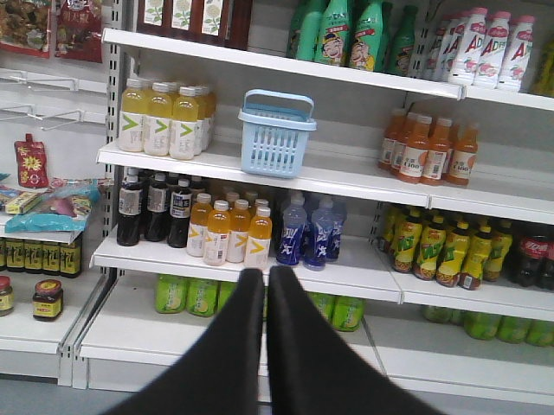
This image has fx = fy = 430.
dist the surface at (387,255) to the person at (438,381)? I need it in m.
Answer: no person visible
Where in the image do you see the basket, and how far from the camera (in m)?
Answer: (275,133), 1.05 m
Quick one: depth of the surface at (44,272)? I need it in m.
Answer: 1.50
What's the depth to the surface at (84,171)? I need it in m.
Answer: 1.46
